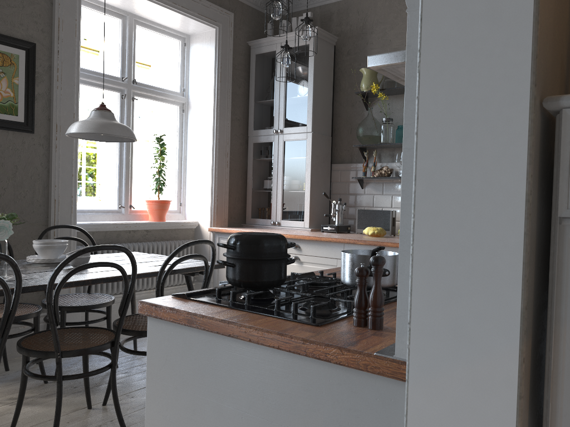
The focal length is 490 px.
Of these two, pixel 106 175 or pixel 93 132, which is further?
pixel 106 175

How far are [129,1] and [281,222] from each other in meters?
2.34

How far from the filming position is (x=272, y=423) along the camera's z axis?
104 centimetres

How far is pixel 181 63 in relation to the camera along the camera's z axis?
4.91 meters

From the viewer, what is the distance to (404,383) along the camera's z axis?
87 centimetres

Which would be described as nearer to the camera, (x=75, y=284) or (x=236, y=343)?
(x=236, y=343)

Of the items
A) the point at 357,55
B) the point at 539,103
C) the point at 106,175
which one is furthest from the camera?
the point at 106,175

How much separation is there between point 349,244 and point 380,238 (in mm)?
299

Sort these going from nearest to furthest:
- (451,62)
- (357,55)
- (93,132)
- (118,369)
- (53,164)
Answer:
(451,62)
(93,132)
(118,369)
(53,164)
(357,55)

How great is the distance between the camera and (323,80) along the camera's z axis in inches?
186

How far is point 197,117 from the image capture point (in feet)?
16.0

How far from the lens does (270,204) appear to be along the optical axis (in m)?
4.92

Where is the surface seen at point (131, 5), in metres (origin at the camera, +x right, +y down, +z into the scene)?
(-1.50, -1.78, 4.23)

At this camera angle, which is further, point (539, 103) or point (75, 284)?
point (75, 284)

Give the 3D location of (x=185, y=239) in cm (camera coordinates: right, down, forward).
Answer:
(-118, 25, 481)

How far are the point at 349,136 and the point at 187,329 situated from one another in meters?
3.86

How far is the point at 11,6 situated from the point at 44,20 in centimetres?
21

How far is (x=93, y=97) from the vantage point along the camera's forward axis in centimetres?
795

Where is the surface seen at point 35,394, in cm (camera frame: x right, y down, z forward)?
(-151, 101, 276)

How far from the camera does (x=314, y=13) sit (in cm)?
509

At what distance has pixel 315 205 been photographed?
15.4 ft

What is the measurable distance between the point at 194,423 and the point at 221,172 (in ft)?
12.5

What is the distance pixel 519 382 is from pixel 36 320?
114 inches
